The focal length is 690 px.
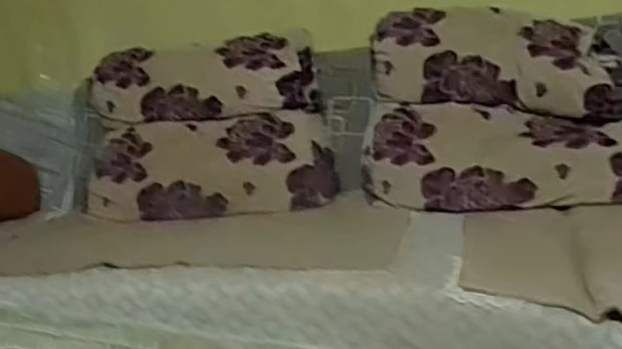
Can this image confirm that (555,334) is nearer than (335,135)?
Yes

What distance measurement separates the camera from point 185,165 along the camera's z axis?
1.797 meters

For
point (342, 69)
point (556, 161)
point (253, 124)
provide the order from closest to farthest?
1. point (556, 161)
2. point (253, 124)
3. point (342, 69)

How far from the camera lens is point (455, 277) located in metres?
1.233

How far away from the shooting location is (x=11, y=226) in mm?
1838

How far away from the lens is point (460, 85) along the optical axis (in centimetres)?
175.4

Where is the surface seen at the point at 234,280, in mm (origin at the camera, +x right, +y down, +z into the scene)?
(-146, 202, 1315)

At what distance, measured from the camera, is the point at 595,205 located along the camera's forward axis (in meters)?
1.573

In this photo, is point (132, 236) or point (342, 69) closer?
point (132, 236)

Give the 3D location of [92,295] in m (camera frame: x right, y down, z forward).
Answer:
(-0.428, 0.237, 1.345)

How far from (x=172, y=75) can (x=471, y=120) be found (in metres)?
0.802

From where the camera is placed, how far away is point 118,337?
1353mm

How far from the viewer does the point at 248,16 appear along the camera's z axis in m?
2.224

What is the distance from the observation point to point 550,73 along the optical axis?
67.15 inches

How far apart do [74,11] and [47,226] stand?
75.7cm

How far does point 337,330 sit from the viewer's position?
1277 millimetres

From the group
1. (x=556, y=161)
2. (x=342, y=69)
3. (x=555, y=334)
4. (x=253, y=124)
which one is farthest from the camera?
(x=342, y=69)

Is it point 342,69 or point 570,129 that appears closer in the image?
point 570,129

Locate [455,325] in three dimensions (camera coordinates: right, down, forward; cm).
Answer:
(24.7, 25.8, 118.5)

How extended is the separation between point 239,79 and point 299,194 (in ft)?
1.151

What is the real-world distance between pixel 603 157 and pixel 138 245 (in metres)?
1.109

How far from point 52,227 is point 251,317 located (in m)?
0.774

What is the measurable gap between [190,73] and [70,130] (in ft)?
1.565
